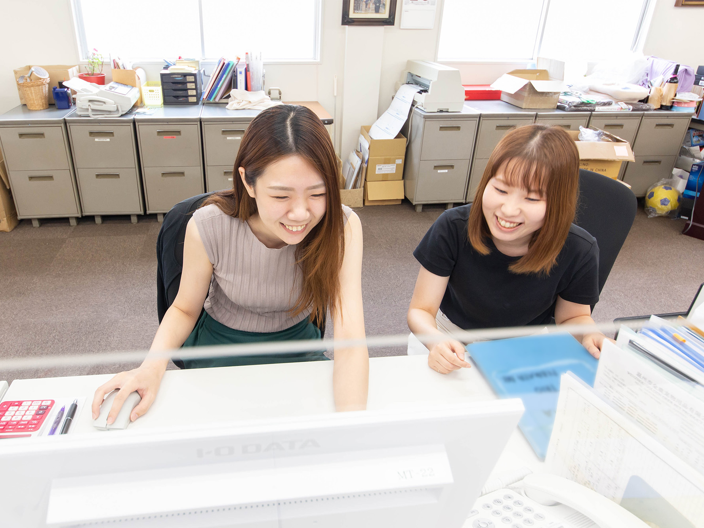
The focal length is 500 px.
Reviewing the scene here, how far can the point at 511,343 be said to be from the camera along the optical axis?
1.17m

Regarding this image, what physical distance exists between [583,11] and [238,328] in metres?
4.16

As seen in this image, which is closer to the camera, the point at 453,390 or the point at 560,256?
the point at 453,390

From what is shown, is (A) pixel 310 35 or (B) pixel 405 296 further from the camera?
(A) pixel 310 35

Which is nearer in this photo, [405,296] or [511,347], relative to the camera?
[511,347]

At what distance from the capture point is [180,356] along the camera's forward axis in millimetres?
1177

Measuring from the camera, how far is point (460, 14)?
3.79 metres

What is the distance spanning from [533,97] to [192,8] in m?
2.43

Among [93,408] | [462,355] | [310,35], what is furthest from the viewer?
[310,35]

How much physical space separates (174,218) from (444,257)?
2.25 feet

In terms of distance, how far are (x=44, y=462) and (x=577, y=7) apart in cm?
470

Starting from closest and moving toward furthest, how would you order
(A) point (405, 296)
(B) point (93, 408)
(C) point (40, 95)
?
(B) point (93, 408)
(A) point (405, 296)
(C) point (40, 95)

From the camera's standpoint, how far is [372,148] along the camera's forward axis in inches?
139

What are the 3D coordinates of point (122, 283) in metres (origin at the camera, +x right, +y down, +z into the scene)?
(-1.20, 0.10, 2.64)

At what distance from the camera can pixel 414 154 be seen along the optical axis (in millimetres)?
3529

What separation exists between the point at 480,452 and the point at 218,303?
912mm

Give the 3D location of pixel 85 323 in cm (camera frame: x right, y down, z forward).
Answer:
(-121, 27, 230)

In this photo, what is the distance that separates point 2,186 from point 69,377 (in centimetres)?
266

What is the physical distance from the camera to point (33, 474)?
414mm

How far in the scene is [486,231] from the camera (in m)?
1.28

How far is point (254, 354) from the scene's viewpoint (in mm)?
1232

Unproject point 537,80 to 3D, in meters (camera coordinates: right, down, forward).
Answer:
(1.38, -1.37, 3.67)

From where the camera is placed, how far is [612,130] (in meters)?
3.62
